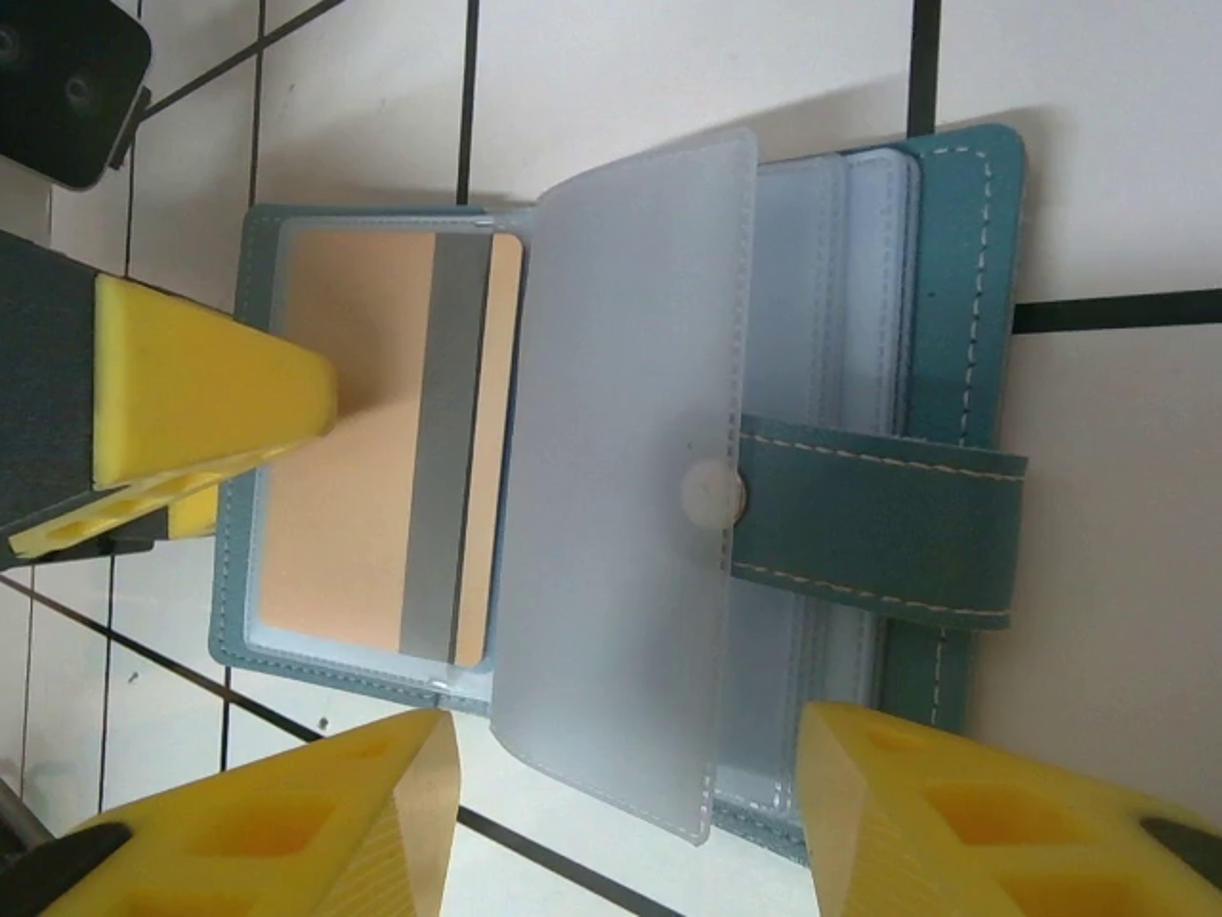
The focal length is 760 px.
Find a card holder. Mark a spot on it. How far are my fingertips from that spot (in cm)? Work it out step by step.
Where the fingertips would meet: pixel (627, 745), depth: about 9.3 cm
Card holder: pixel (646, 696), depth: about 10.6 cm
Ahead = object depth - fingertip depth = 10.6 - 9.3 = 1.3 cm
Right of the fingertips: about 0.3 cm
Down from the fingertips: about -0.2 cm
Total distance = sqrt(ahead^2 + right^2 + down^2) = sqrt(1.3^2 + 0.3^2 + (-0.2)^2) = 1.3 cm
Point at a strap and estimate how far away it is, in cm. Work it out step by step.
Location: (892, 526)
Opposite edges: (747, 506), (1016, 546)
Apparent span = sqrt((1016 - 747)^2 + (546 - 506)^2) = 272 px
Real span: about 3.3 cm
Depth = focal length * real span / apparent span = 760 * 3.3 / 272 = 9.2 cm
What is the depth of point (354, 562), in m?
0.16
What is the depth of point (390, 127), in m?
0.19
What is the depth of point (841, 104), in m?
0.12
